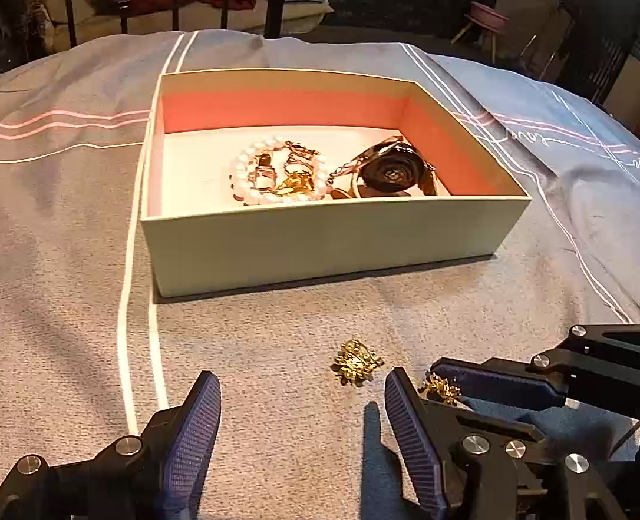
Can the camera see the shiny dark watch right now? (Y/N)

Y

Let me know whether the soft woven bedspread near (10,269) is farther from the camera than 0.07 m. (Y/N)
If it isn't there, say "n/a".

Y

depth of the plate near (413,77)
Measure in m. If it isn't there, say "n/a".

n/a

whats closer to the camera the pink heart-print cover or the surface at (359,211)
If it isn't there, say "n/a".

n/a

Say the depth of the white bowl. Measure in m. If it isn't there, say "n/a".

n/a

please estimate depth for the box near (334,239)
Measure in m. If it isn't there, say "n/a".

0.156 m

